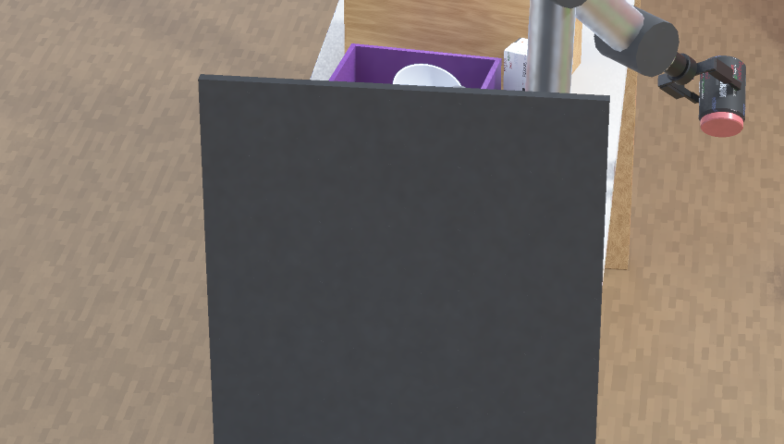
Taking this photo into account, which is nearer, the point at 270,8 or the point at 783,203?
the point at 783,203

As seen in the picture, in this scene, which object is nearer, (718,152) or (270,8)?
(718,152)

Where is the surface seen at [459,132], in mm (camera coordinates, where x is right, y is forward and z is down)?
(108, 4129, -144)

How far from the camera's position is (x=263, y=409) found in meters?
4.431

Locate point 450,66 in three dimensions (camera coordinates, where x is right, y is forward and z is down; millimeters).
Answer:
(114, 4986, -303)

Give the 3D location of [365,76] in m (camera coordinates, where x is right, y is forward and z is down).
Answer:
(-0.052, 5.041, -0.287)

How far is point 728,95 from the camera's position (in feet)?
15.584

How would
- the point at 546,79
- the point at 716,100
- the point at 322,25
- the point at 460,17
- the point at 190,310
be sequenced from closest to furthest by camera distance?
the point at 546,79 → the point at 716,100 → the point at 460,17 → the point at 190,310 → the point at 322,25

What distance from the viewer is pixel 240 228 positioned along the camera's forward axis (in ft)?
13.996

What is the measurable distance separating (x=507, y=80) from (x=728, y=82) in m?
0.451

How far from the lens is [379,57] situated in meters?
5.015

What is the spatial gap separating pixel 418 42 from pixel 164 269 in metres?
1.425

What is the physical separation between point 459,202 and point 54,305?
218.4cm

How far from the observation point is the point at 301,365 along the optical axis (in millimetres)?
4378

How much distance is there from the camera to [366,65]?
502.9 centimetres

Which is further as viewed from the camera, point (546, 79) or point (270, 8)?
point (270, 8)

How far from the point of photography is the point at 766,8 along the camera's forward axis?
7.698 m

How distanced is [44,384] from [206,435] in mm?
438

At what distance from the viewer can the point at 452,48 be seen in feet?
16.705

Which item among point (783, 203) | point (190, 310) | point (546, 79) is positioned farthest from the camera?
point (783, 203)

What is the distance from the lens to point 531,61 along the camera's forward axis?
4.453 meters

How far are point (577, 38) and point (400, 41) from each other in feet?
1.307

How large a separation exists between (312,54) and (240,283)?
316.2 cm
